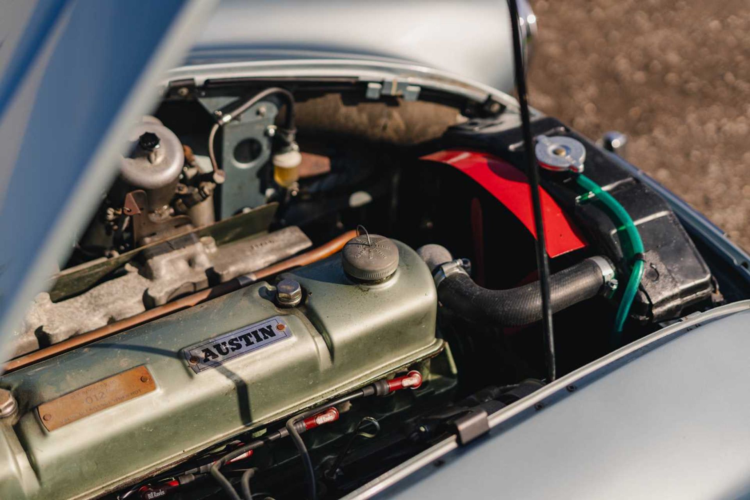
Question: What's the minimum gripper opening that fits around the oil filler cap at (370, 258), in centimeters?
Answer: 6.0 cm.

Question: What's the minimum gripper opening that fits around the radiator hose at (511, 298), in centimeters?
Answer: 4.0 cm.

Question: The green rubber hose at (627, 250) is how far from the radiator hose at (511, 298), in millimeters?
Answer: 153 mm.

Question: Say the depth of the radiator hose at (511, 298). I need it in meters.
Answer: 1.221 m.

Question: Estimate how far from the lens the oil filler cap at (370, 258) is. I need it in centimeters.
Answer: 119.2 cm.

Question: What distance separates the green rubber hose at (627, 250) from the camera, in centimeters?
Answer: 126.8 cm.

